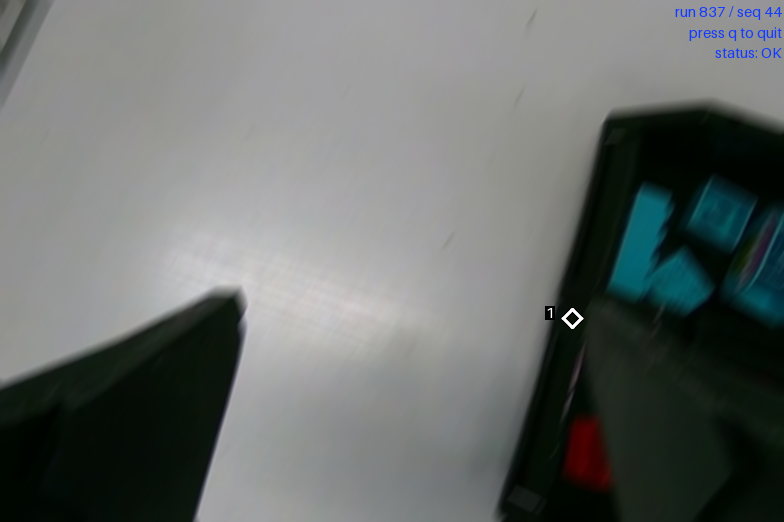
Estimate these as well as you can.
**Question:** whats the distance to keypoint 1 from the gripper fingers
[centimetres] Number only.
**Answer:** 22

